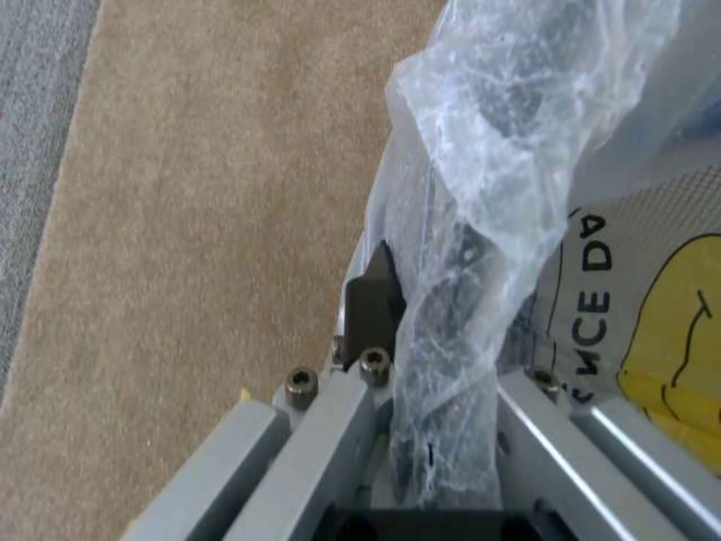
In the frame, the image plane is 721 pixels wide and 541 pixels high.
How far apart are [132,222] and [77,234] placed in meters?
0.07

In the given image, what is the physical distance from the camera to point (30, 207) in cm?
46.5

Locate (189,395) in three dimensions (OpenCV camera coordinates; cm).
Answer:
(-18.6, 10.1, 39.8)

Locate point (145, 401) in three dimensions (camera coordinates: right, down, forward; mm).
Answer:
(-234, 105, 397)

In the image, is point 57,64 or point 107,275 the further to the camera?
point 57,64

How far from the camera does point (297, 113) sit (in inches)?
19.37

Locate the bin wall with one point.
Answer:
(600,302)

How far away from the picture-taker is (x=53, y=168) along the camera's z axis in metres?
0.48

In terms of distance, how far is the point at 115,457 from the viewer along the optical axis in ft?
1.25

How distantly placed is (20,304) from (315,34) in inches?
18.00

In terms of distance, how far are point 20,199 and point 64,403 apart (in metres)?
0.22

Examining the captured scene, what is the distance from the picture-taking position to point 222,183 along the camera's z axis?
18.35 inches

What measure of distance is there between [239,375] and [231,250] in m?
0.11

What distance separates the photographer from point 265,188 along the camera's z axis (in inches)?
18.24

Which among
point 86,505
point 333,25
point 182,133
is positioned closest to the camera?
point 86,505

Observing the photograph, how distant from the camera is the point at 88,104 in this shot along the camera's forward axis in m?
0.50

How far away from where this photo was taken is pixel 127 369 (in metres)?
0.41

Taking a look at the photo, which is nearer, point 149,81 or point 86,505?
point 86,505
